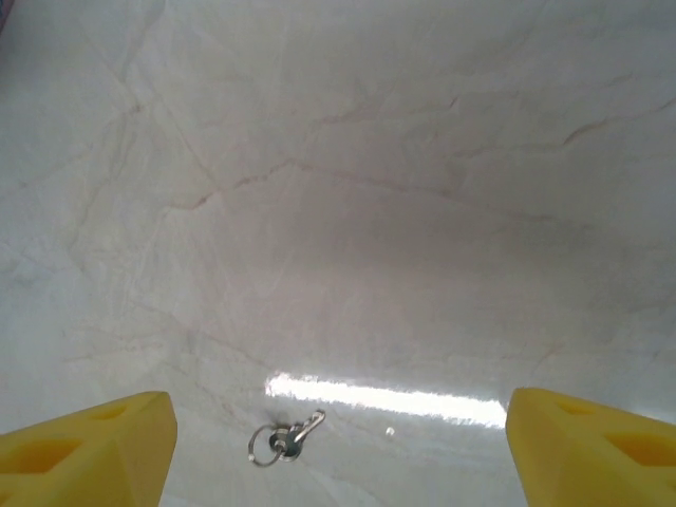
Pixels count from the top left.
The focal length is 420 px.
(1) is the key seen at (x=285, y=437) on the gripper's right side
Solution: No
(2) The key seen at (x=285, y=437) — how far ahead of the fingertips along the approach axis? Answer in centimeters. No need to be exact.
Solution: Roughly 5 cm
